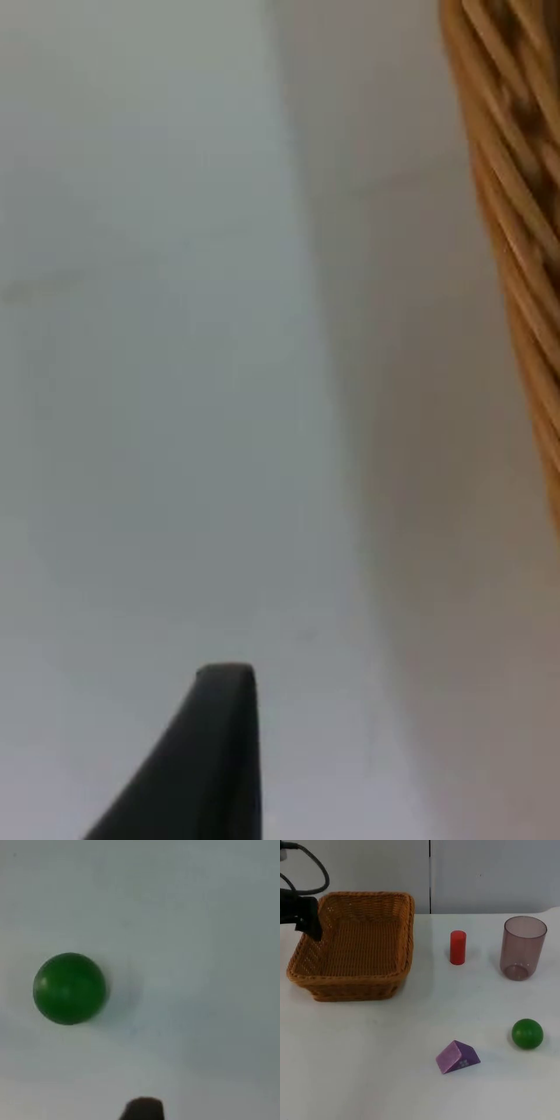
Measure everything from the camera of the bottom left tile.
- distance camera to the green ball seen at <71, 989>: 38.3 cm.
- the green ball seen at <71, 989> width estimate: 4.4 cm.
